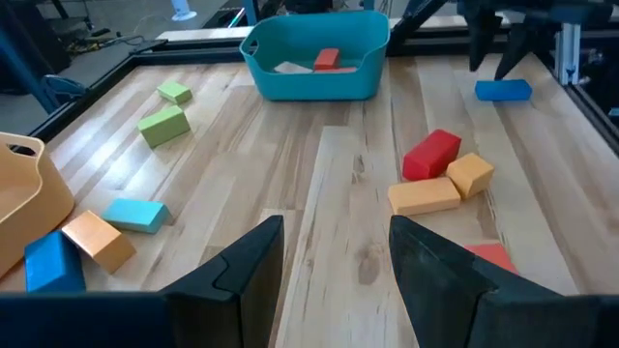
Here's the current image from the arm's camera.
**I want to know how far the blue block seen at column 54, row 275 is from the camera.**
The depth is 25.8 cm.

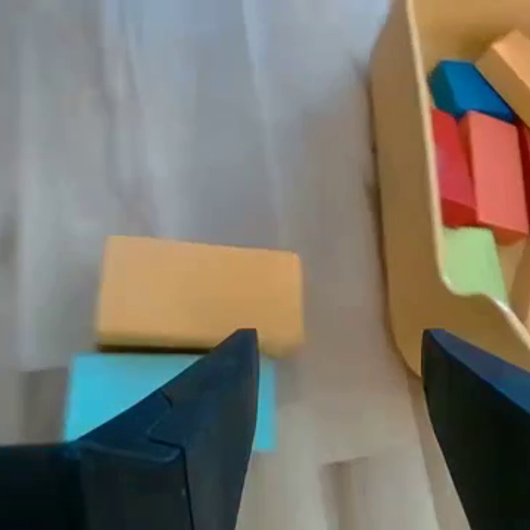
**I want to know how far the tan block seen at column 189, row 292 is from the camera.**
The depth is 14.0 cm.

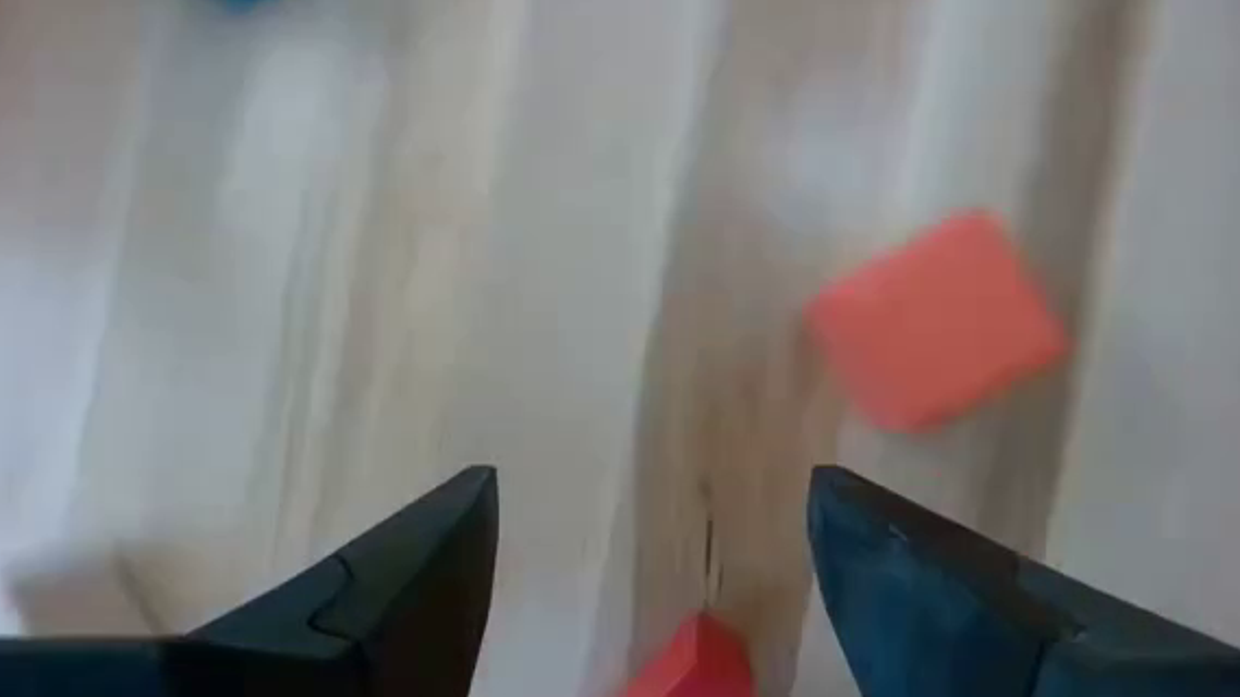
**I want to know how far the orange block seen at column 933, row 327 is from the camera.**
The depth is 12.2 cm.

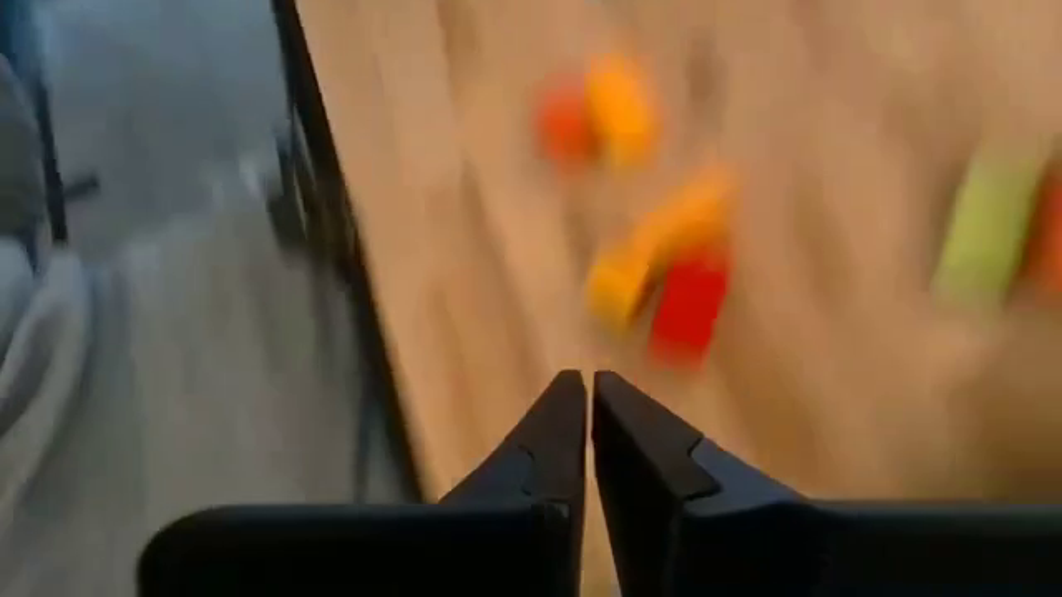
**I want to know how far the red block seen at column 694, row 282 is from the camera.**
The depth is 27.0 cm.

